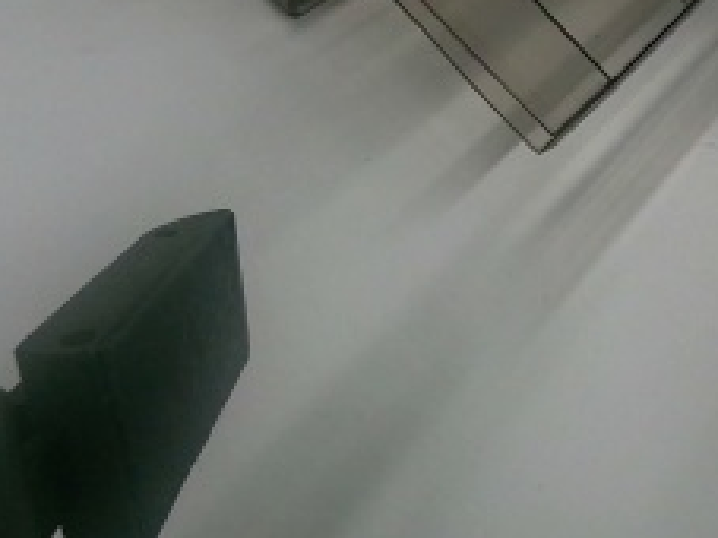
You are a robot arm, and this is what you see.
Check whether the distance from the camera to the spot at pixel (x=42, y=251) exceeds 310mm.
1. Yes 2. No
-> 2.
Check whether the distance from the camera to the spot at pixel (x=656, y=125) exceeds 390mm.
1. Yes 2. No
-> 2.
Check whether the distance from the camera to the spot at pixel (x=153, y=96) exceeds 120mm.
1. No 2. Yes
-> 2.
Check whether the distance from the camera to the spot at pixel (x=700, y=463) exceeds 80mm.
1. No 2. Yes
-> 2.
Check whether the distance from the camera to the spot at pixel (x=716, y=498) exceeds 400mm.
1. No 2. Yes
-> 1.
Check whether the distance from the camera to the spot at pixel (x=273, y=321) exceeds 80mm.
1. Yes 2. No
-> 1.
